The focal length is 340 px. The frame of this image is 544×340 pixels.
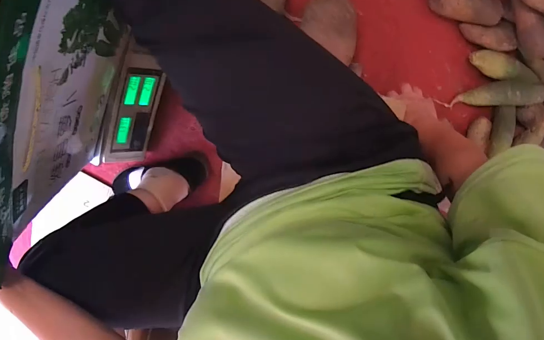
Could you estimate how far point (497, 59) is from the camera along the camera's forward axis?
0.537 metres

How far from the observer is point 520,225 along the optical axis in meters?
0.191

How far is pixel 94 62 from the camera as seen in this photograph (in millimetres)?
411

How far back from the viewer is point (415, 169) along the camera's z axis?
0.330m

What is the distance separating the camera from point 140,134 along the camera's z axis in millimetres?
648

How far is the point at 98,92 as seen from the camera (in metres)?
0.487

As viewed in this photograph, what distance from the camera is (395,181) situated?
325 mm

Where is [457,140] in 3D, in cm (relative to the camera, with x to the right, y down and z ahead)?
(23.7, -3.7, 39.0)

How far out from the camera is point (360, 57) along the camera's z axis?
1.990 ft

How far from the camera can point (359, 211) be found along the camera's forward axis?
0.975 ft
